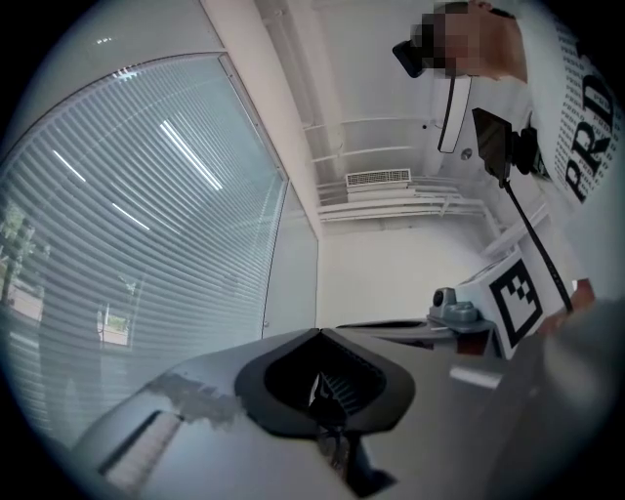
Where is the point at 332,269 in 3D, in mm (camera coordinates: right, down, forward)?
(266, 275, 2236)

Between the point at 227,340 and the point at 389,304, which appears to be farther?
the point at 389,304

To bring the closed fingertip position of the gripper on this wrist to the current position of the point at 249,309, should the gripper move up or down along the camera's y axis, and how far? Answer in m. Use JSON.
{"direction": "down", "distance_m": 0.247}

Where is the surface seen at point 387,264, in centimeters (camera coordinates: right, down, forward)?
(109.9, 19.9, 211.5)

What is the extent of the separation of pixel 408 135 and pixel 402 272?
80.71 inches

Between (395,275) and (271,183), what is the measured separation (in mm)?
2022

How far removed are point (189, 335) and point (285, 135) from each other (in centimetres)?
159.3

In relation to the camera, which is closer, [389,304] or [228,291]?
[228,291]

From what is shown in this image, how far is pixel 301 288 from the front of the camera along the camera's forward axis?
4.719 ft

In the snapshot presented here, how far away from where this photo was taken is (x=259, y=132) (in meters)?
0.838

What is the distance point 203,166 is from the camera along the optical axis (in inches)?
18.27

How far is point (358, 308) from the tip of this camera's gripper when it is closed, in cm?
205.4

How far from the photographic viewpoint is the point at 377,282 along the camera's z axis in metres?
2.030

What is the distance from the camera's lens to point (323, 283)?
2.152m

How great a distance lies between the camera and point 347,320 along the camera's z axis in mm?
1883

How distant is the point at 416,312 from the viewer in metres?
1.742

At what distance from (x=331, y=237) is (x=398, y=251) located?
1.127 metres

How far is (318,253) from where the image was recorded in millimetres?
2292

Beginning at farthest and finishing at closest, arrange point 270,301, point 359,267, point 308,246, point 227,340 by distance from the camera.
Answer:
point 359,267 → point 308,246 → point 270,301 → point 227,340

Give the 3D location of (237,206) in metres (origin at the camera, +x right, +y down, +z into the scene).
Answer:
(-0.390, -0.225, 0.676)

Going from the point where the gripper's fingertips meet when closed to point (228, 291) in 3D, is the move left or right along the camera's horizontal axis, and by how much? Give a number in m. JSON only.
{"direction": "left", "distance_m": 0.390}

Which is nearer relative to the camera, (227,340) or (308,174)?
(227,340)

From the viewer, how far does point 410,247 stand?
7.047 feet

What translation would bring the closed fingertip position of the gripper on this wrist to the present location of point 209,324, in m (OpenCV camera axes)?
(-0.409, 0.226, 0.345)

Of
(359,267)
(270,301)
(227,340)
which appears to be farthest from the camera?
(359,267)

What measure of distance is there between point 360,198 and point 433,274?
1616 millimetres

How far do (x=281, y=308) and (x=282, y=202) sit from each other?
818 millimetres
